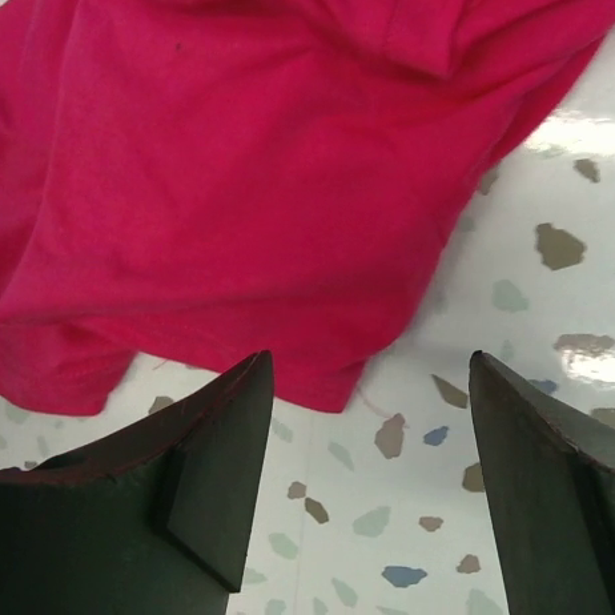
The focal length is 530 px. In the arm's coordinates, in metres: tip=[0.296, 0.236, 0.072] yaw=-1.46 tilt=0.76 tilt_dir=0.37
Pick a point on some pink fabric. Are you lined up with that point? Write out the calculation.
Pink fabric: pixel (200, 169)
Going straight down, the gripper lands at: (404, 332)
Gap right in the picture ≈ -0.069 m
Gap up in the picture ≈ 0.060 m
Picture right, in the arm's axes = (cos(yaw), sin(yaw)) = (cos(-1.46), sin(-1.46)) = (0.111, -0.994)
Picture up, in the arm's axes = (-sin(yaw), cos(yaw)) = (0.994, 0.111)
Move = gap right × picture right + gap up × picture up = -0.069 × (0.111, -0.994) + 0.060 × (0.994, 0.111) = (0.052, 0.075) m
Target = tip + move = (0.296, 0.236) + (0.052, 0.075) = (0.348, 0.311) m
Distance to move = √(0.052² + 0.075²) = 0.091 m
Lined up (within 0.02 m)? 0.091 ≥ 0.02, so no
